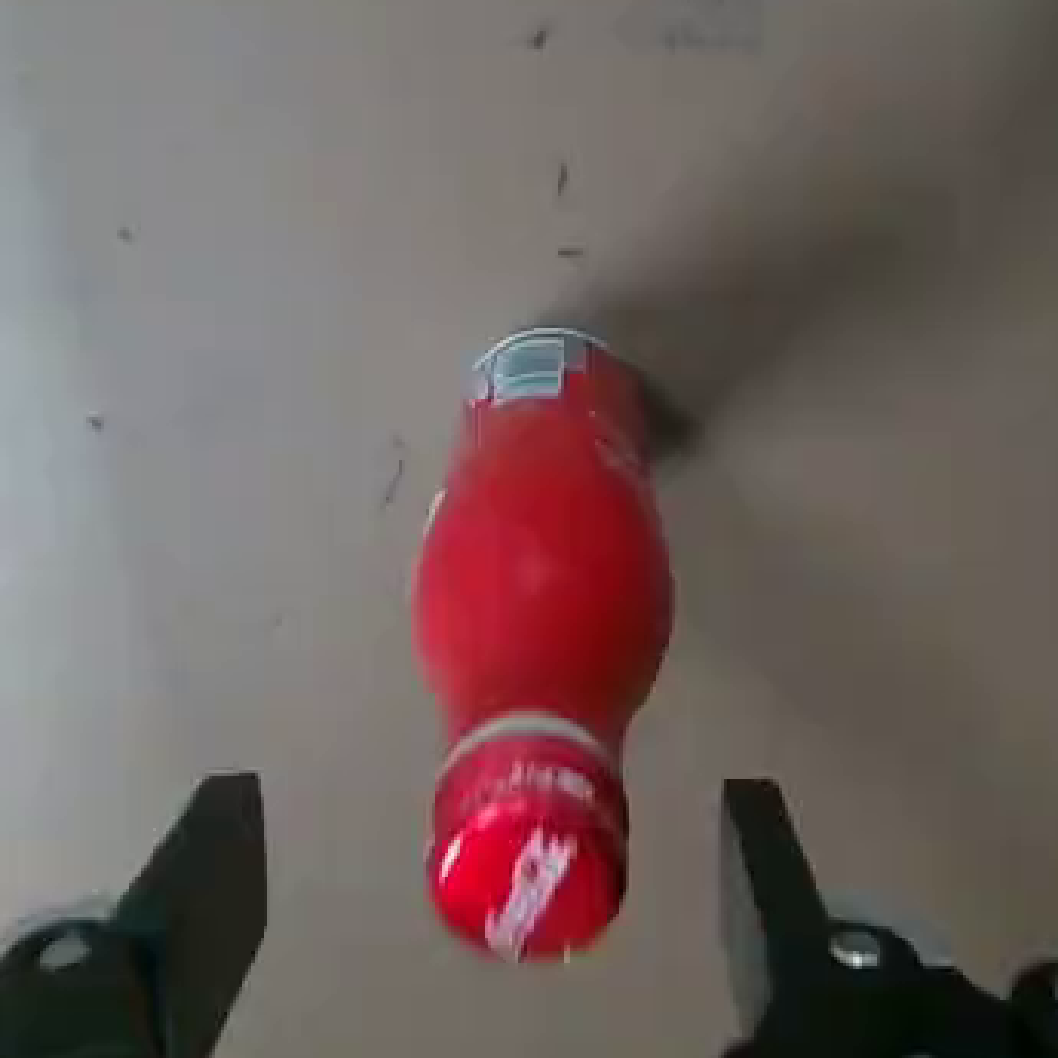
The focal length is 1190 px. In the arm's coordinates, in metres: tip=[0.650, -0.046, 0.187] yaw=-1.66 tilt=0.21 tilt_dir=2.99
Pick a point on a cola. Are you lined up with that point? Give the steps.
Cola: pixel (544, 587)
Going straight down, the gripper lands at: (498, 806)
Gap right in the picture ≈ 0.005 m
Gap up in the picture ≈ 0.011 m
Picture right, in the arm's axes = (cos(yaw), sin(yaw)) = (cos(-1.66), sin(-1.66)) = (-0.089, -0.996)
Picture up, in the arm's axes = (-sin(yaw), cos(yaw)) = (0.996, -0.089)
Move = gap right × picture right + gap up × picture up = 0.005 × (-0.089, -0.996) + 0.011 × (0.996, -0.089) = (0.011, -0.006) m
Goal = tip + move = (0.650, -0.046) + (0.011, -0.006) = (0.661, -0.052) m
Distance to move = √(0.011² + (-0.006)²) = 0.013 m
Lined up (within 0.02 m)? 0.013 < 0.02, so yes
